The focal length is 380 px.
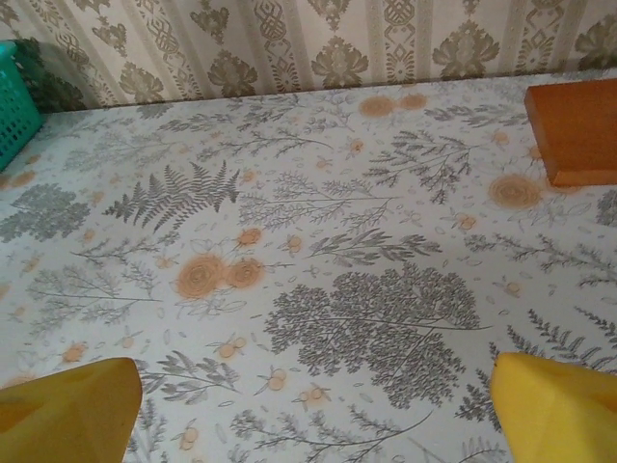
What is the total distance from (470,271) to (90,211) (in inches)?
15.56

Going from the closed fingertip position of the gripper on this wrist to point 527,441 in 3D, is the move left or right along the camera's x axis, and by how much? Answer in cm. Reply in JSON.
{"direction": "right", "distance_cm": 4.6}

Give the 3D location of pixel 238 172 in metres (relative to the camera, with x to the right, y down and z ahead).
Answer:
(-0.079, -0.064, 0.407)

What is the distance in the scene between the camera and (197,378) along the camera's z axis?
10.90 inches

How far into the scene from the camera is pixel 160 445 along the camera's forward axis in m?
0.253

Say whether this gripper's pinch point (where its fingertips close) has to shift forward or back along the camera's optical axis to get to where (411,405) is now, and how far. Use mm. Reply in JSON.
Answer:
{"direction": "forward", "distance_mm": 144}

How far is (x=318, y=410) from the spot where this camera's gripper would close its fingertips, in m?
0.174

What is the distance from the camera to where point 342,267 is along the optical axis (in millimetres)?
309

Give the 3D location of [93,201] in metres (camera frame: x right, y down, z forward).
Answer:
(-0.248, -0.034, 0.427)

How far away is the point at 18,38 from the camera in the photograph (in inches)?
19.62

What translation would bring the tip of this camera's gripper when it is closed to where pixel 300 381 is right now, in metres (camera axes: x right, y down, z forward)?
(-0.009, 0.069, 0.168)

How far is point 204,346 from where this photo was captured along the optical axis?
0.291 m

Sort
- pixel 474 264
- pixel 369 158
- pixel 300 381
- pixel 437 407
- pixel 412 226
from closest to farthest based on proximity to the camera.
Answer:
pixel 437 407, pixel 300 381, pixel 474 264, pixel 412 226, pixel 369 158

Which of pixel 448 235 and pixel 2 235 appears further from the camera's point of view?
pixel 2 235

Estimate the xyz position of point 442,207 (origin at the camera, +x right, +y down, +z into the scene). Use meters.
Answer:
(0.114, -0.020, 0.324)

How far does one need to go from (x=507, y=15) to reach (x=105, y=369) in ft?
1.496

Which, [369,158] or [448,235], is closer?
[448,235]

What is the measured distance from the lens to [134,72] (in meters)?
0.508

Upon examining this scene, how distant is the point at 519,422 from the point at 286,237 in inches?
10.55

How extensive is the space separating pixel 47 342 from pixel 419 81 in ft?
1.540

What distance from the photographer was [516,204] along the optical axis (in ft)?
1.023

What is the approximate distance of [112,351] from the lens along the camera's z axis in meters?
0.305

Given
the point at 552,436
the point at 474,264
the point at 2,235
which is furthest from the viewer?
the point at 2,235

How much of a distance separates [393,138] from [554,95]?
156mm

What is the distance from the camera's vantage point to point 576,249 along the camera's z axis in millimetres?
277

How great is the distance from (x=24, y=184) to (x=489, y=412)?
0.563 meters
